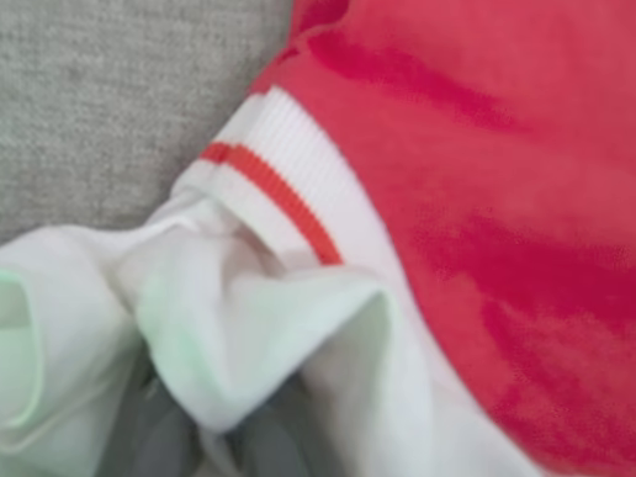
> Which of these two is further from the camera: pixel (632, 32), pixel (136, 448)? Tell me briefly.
Measured from the camera, the farther of pixel (632, 32) and pixel (136, 448) is pixel (632, 32).
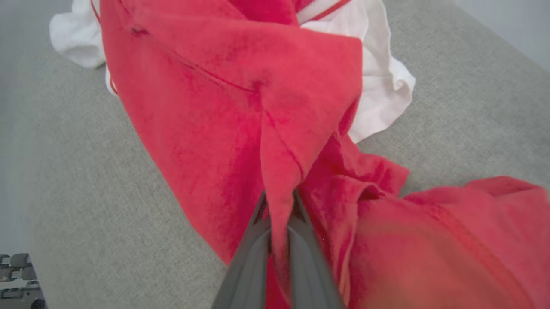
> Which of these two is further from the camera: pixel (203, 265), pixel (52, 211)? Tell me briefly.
Measured from the camera, the farther of pixel (203, 265) and pixel (52, 211) is pixel (52, 211).
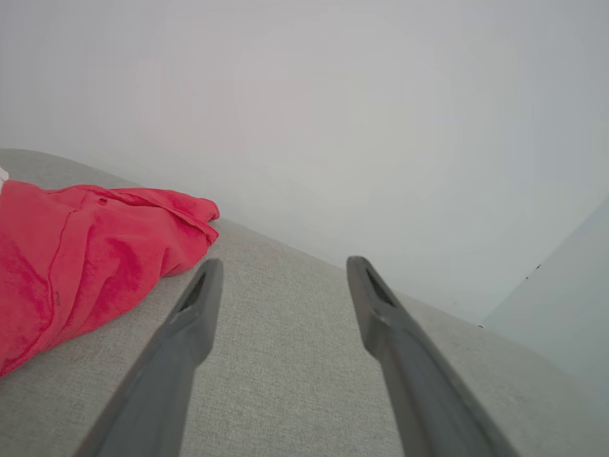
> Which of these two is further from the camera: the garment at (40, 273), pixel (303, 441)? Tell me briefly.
Measured from the camera, the farther of the garment at (40, 273) and pixel (303, 441) is pixel (303, 441).
